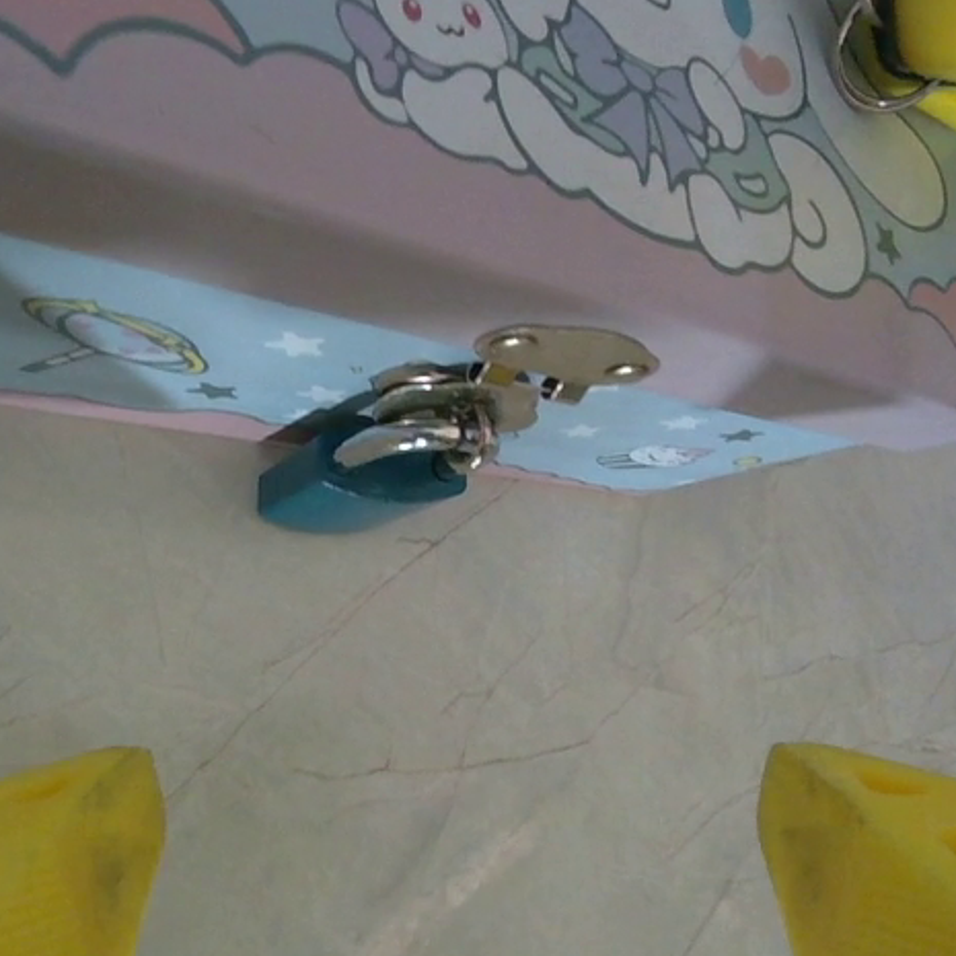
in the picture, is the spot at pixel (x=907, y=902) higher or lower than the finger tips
lower

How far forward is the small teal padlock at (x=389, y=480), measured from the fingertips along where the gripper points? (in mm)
35 mm

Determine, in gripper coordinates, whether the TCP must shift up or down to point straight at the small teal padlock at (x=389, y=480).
up

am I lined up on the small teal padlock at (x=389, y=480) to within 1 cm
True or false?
false

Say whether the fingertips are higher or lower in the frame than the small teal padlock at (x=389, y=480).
lower

